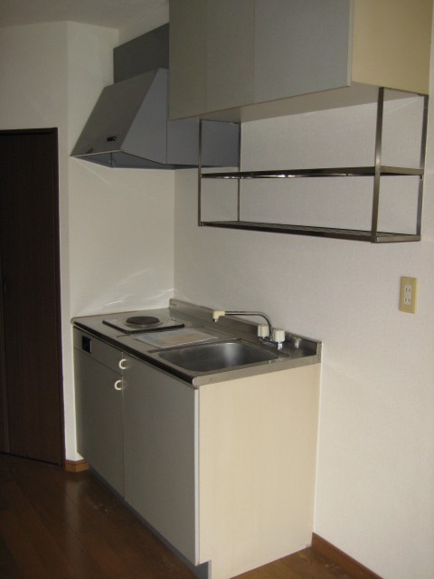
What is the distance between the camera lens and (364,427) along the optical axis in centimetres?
233

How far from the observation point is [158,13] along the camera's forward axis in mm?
3098

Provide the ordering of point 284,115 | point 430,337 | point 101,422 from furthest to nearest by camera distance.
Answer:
point 101,422 → point 284,115 → point 430,337

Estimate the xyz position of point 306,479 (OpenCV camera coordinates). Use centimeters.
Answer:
(40, 85, 257)

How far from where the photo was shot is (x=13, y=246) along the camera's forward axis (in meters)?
3.46

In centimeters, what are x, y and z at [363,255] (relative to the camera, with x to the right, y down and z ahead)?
(58, -13, 226)

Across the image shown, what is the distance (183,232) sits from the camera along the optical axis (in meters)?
3.49

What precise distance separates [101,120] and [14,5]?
0.69 meters

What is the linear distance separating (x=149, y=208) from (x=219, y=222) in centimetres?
72

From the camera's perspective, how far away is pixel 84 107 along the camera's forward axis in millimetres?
3238

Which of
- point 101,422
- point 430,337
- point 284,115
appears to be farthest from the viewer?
point 101,422

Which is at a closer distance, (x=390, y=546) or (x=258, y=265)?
(x=390, y=546)

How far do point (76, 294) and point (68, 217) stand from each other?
0.44 metres

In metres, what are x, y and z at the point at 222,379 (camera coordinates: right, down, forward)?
(0.02, 0.35, 2.25)

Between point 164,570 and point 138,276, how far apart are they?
5.50ft

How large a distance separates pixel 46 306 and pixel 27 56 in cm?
142

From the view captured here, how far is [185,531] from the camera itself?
2.36 metres

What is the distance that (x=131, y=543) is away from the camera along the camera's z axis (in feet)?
8.84

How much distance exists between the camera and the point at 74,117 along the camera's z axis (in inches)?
126

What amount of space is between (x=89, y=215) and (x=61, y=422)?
1.23 m

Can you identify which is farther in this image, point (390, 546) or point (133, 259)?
point (133, 259)

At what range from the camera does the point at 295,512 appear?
2562 millimetres

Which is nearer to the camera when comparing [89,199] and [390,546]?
[390,546]
